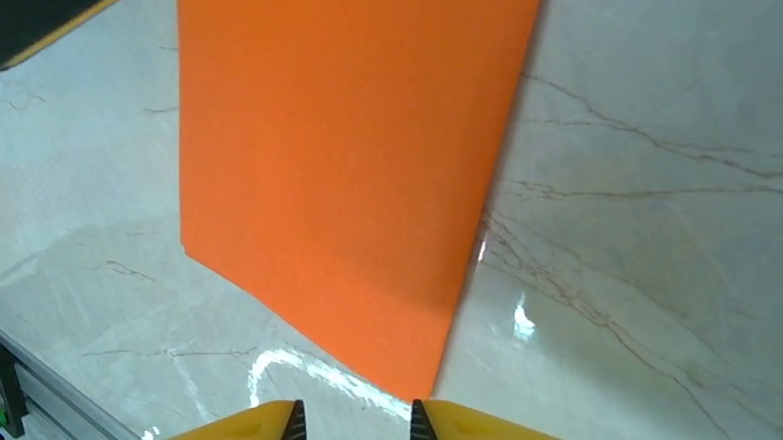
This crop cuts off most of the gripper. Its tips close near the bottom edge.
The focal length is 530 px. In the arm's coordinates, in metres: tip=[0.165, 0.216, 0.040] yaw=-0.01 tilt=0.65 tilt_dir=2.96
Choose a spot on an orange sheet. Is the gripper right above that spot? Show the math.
Orange sheet: pixel (353, 38)
Where the gripper would land: (447, 340)
Error right in the image ≈ -0.026 m
Error up in the image ≈ 0.064 m
Image right, in the arm's axes = (cos(yaw), sin(yaw)) = (cos(-0.01), sin(-0.01)) = (1.000, -0.010)
Image up, in the arm's axes = (-sin(yaw), cos(yaw)) = (0.010, 1.000)
Move = error right * image right + error up * image up = -0.026 * (1.000, -0.010) + 0.064 * (0.010, 1.000) = (-0.025, 0.064) m
New position = tip + move = (0.165, 0.216) + (-0.025, 0.064) = (0.140, 0.280) m
Length of the move = sqrt((-0.025)^2 + 0.064^2) = 0.069 m
Lined up (within 0.02 m)? 0.069 >= 0.02, so no
